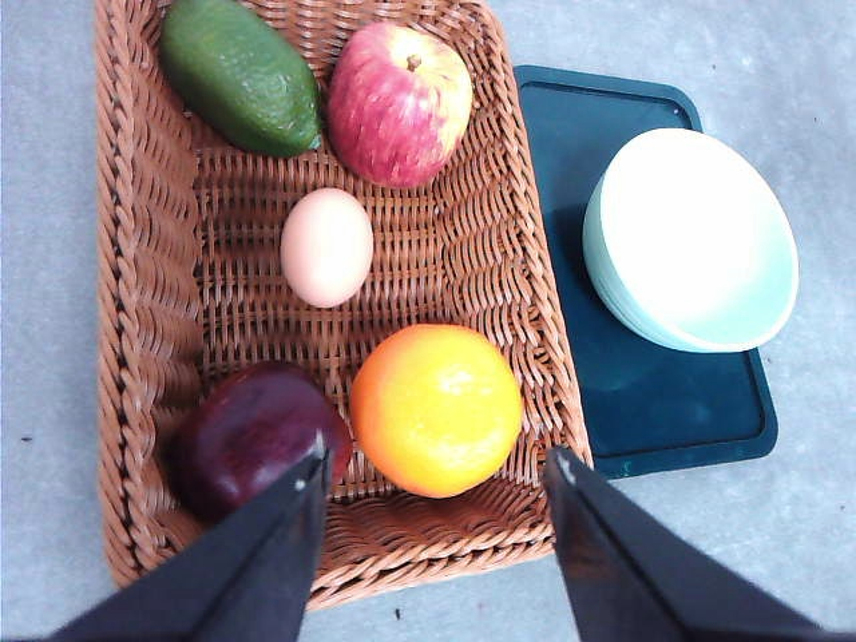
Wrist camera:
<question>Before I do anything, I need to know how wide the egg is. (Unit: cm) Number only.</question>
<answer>4</answer>
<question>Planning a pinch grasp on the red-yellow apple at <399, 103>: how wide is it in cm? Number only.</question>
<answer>7</answer>
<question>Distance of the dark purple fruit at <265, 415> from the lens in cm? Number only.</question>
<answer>23</answer>
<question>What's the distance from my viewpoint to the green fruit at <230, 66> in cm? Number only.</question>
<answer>27</answer>
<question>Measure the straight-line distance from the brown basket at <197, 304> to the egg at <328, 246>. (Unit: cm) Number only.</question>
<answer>7</answer>
